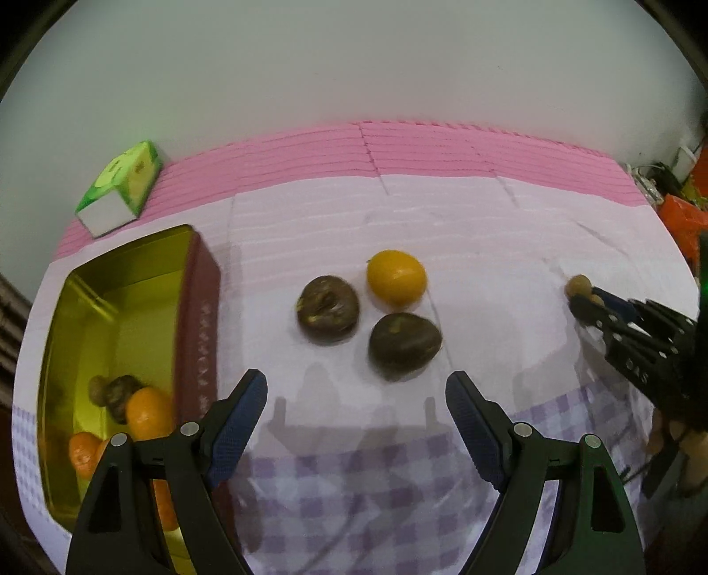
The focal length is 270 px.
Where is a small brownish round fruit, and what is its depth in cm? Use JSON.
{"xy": [328, 304], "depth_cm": 16.2}
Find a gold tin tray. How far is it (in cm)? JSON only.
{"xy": [138, 308], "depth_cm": 18.6}
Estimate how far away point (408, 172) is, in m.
0.270
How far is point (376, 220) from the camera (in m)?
0.229
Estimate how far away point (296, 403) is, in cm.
15.3
